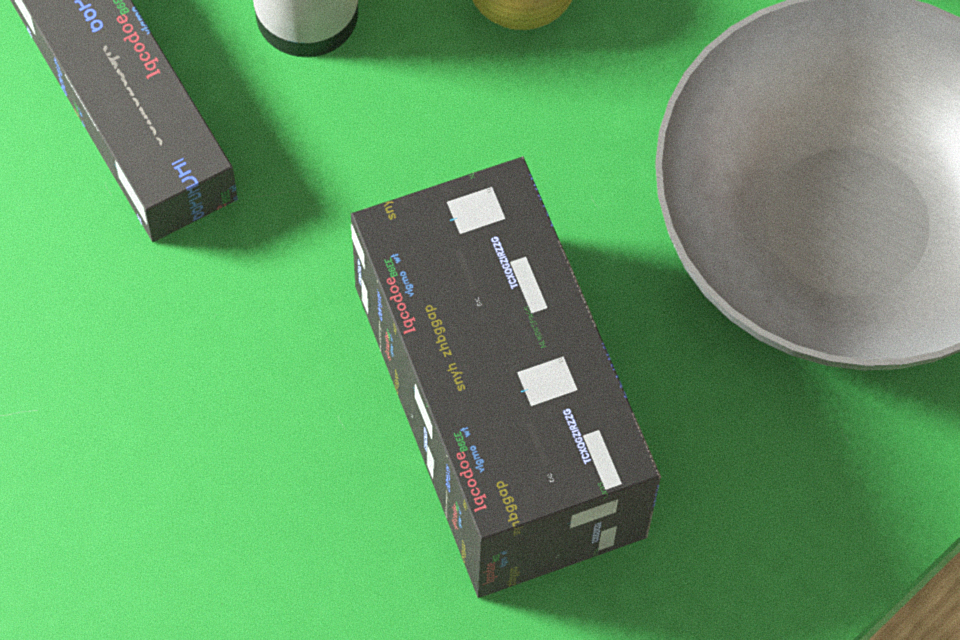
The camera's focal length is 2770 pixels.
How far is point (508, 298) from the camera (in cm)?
123.9
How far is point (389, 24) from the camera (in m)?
1.389
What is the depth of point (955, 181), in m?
1.351
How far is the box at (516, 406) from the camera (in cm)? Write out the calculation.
Physical span ≈ 18.4 cm
Opposite edges: (431, 187), (578, 562)
Span in the image = √((578 - 431)² + (562 - 187)²) = 403 px
Depth = focal length · physical span / span in the image = 2770 · 18.4 / 403 = 126.5 cm
